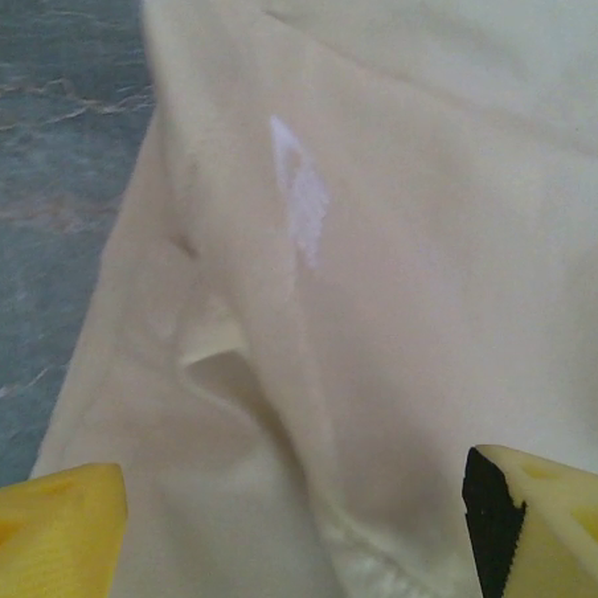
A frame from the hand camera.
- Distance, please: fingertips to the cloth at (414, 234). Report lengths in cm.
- about 8.1 centimeters
